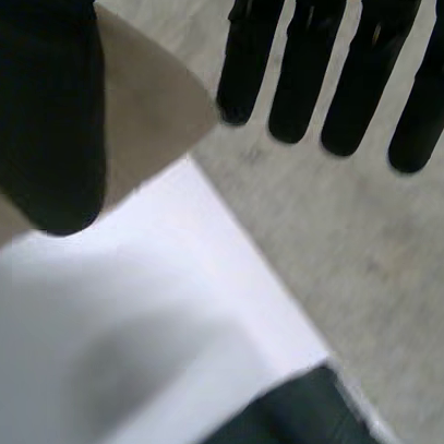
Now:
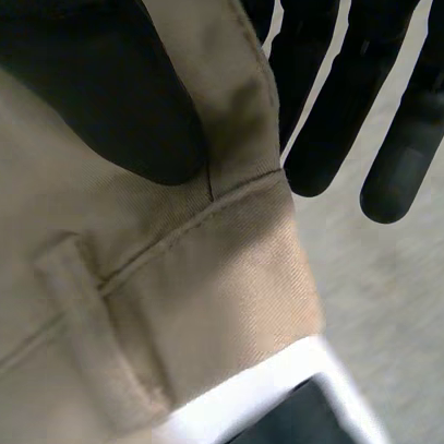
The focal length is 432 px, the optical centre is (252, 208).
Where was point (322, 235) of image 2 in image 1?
[316, 202]
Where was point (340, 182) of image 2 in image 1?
hidden
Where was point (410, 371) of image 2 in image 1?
[436, 371]
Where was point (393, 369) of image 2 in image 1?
[413, 370]
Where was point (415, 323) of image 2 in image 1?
[438, 307]
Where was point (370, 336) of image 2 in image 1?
[382, 328]
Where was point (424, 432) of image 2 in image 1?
out of view
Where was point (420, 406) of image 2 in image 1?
out of view
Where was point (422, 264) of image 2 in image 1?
out of view
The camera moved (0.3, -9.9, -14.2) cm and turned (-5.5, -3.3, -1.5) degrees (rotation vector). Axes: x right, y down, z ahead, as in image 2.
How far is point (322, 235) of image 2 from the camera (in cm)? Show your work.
Match in image 1: (316, 202)
Lens distortion: small
Without the rotation = (316, 202) rotated by (5.5, 3.3, 1.5) degrees = (343, 162)
Disparity in y = 162 - 235 = -73 px
Pixels from centre = 162 - 208 = -46 px
Depth = (focal length * move down - pixels from centre * move ahead) / disparity = (432 * (-9.9) - (-46) * (-14.2)) / (-73) = (-4276.8 - 653.2) / (-73) = -4930 / (-73) = 67.5 cm
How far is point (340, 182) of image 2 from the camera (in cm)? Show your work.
Match in image 1: hidden, so can't triangulate
Estimated depth ≈ 65.4 cm
